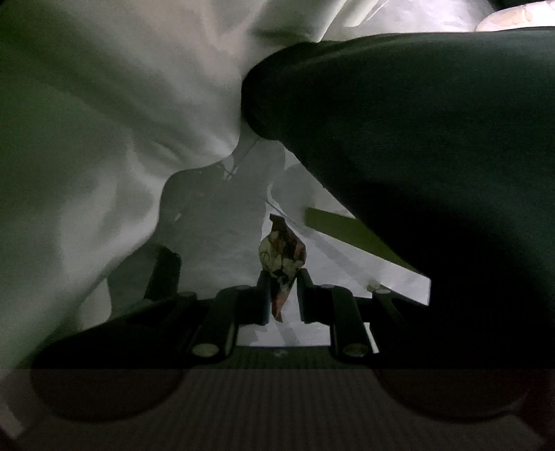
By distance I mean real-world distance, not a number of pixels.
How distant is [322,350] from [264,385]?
2.3 cm

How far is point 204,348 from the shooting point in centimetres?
5.9

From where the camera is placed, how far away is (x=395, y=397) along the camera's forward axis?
37mm

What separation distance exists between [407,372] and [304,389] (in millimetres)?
23

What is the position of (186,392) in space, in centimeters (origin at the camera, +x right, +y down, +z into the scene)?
(-1.9, 3.5, 3.9)

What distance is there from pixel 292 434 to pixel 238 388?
0.01 m

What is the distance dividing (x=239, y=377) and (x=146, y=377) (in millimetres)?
21

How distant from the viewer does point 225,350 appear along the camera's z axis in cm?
5.9

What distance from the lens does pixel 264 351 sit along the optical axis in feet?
0.19

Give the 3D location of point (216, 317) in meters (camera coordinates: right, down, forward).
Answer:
(-0.021, 0.033, 0.075)

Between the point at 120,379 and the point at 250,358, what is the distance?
3.2 centimetres

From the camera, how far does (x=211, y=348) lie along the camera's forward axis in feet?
0.19

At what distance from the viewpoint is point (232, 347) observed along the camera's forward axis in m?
0.06

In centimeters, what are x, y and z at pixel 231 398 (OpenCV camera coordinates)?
(-1.0, 3.5, 3.9)

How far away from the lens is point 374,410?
0.04 m

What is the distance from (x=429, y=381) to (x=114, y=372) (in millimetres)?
68

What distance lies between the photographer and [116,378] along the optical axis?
0.04 meters

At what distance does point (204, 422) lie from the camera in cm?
3.3
